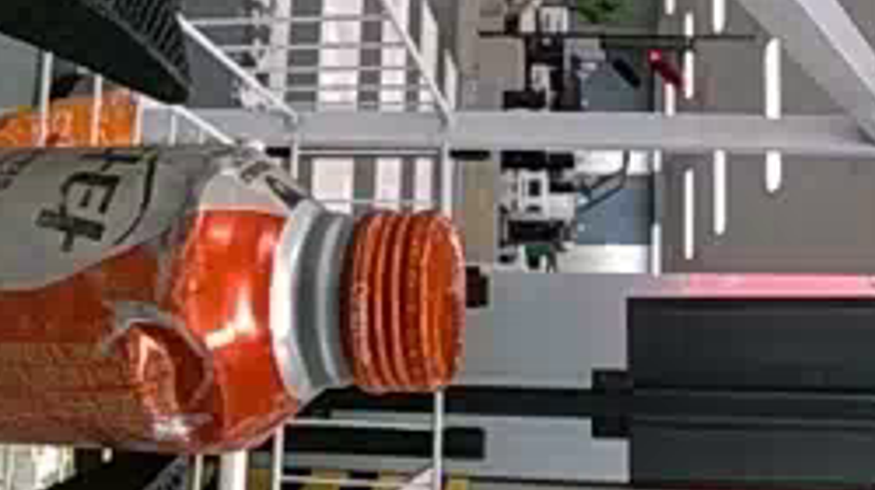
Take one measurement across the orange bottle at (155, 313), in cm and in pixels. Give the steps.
True size: about 5.8 cm
Edge pixels: (155, 148), (155, 449)
Apparent size = 449 - 148 = 301 px
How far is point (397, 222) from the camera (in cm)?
14.4
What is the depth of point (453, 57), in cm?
590.5
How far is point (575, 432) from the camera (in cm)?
194.5
